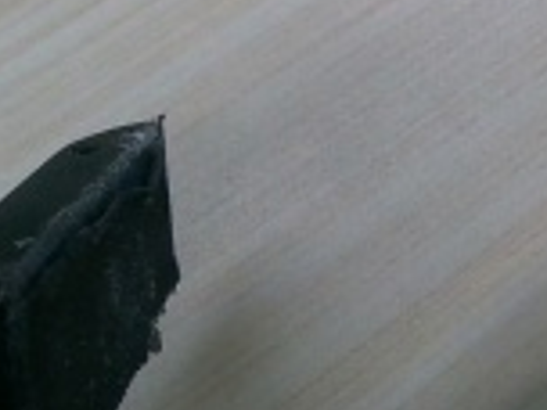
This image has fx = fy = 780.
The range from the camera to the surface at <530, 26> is 5.2 in.
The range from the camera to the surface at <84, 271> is 3.1 in.
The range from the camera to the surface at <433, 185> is 4.9 in.
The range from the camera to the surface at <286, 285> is 4.8 in.
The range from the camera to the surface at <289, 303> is 4.8 in.
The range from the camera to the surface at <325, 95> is 5.2 in.
